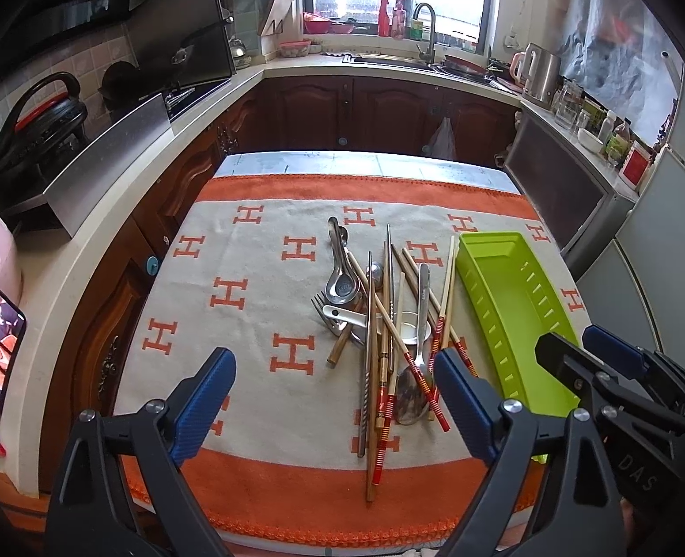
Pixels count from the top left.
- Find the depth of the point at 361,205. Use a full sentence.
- From where the picture was taken, the point at 361,205 is about 42.5 cm away.
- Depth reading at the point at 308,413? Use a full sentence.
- The distance between the lens and the point at 308,413 is 24.2 cm.
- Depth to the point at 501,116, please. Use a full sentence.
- Judging by eye, the point at 501,116 is 86.8 cm from the camera.
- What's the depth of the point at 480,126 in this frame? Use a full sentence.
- The scene depth at the point at 480,126 is 92.8 cm.
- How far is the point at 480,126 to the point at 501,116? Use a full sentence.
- Taking depth into account, the point at 480,126 and the point at 501,116 are 11.9 cm apart.
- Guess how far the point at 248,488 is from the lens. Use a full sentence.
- Relative to the camera, the point at 248,488 sits at a depth of 18.9 cm.
